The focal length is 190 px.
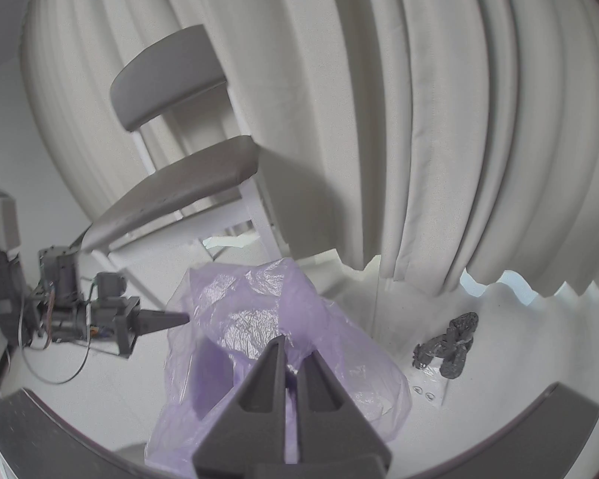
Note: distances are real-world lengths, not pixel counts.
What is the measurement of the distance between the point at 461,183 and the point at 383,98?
0.639 feet

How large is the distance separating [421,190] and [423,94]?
17.3 cm

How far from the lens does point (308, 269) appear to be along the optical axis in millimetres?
667

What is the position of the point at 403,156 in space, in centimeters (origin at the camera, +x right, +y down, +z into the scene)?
(18.8, -14.7, 30.8)

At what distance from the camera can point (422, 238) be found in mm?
391

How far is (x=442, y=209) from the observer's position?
1.044ft

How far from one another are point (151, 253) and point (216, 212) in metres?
0.16

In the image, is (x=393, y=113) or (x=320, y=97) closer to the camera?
(x=393, y=113)

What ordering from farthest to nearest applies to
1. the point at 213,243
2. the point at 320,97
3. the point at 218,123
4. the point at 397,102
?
the point at 213,243 → the point at 218,123 → the point at 320,97 → the point at 397,102

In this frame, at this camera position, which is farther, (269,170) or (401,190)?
(269,170)

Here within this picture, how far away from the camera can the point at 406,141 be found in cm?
28.9

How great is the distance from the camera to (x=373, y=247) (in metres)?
0.54

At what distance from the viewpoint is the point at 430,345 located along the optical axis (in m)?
0.32

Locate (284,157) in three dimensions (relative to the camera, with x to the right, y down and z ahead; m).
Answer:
(-0.034, -0.196, 0.441)

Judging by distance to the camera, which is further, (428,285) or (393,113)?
(428,285)

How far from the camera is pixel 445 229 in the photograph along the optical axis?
333 millimetres

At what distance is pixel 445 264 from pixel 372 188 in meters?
0.24

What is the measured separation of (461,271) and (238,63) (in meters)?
0.69

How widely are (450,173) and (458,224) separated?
0.328ft

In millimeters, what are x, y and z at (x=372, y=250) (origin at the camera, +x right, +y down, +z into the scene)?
(216, 33, 548)

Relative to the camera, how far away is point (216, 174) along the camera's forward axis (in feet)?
0.79

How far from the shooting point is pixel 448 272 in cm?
41.8

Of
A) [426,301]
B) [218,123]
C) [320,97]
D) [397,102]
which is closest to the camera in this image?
[397,102]
